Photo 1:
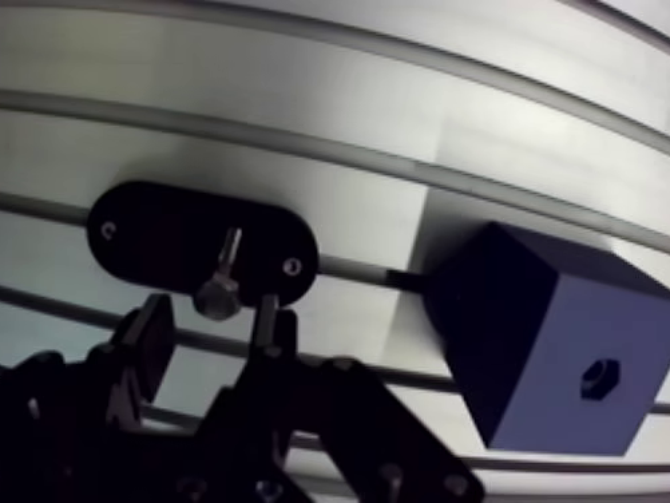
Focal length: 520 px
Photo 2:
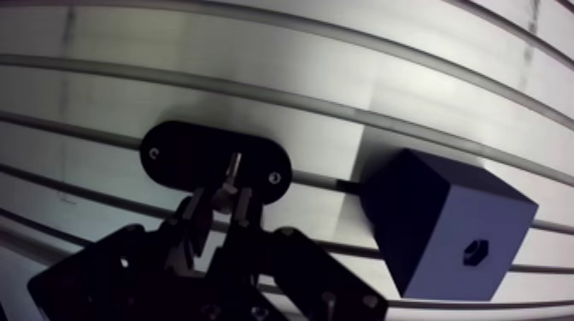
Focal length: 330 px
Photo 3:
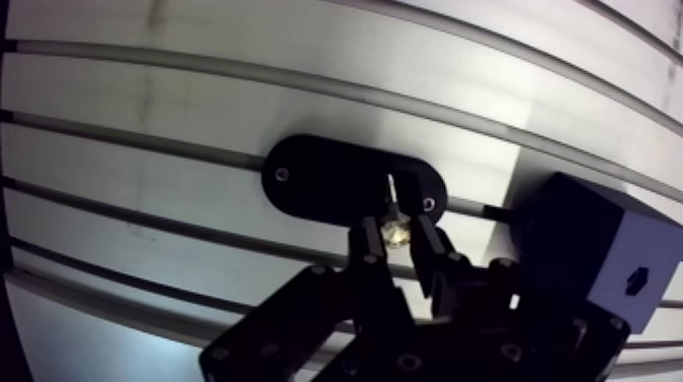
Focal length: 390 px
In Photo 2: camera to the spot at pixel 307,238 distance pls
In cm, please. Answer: 12.7
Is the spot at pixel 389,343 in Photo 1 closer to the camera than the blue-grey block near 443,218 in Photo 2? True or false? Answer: False.
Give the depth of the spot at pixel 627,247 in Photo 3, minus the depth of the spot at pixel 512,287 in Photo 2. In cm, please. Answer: -10.6
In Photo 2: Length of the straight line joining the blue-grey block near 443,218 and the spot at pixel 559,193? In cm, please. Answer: 19.2
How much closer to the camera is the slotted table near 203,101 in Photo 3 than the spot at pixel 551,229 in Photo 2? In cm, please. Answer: 4.3
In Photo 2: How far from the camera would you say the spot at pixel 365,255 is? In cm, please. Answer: 24.8
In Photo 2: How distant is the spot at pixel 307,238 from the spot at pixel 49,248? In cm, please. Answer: 26.6
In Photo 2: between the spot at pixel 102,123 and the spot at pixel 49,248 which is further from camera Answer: spot at pixel 49,248
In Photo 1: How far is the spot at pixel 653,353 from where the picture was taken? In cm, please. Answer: 17.4
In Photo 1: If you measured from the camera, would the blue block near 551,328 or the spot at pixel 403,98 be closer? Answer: blue block near 551,328
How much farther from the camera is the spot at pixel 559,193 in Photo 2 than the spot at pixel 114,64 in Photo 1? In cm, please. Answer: 3.3
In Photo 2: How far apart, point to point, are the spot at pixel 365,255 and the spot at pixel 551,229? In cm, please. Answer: 20.8
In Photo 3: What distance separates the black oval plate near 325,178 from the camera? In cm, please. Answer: 20.7
